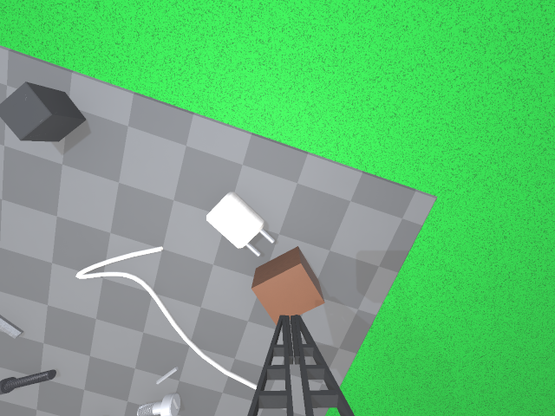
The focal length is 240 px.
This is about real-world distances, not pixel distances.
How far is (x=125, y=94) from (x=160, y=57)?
0.73m

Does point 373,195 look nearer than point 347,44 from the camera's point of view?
Yes

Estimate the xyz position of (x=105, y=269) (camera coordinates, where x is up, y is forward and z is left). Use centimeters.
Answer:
(-6.4, 24.3, 17.8)

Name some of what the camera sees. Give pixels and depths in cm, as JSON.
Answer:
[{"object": "charger", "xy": [238, 222], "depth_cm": 20.6}, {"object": "block", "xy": [287, 285], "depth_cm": 20.3}, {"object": "bolt", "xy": [161, 407], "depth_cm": 26.2}]

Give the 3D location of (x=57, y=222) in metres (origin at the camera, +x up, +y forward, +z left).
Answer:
(-0.014, 0.231, 0.216)

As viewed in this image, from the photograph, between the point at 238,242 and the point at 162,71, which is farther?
the point at 162,71

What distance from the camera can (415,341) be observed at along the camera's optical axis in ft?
3.33

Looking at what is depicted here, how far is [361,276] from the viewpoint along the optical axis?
239 millimetres

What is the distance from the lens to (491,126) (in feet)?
2.62

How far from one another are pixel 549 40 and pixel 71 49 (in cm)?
151.9

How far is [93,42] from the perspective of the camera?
2.494 feet

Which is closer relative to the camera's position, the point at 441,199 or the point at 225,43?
the point at 225,43

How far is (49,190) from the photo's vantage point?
0.22 m

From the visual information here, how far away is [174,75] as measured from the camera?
2.557 feet

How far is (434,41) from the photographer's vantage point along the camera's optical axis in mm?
740

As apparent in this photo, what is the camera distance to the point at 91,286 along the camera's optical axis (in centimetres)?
24.8

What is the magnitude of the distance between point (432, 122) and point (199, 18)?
83.2 cm

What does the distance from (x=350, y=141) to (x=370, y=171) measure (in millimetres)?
128
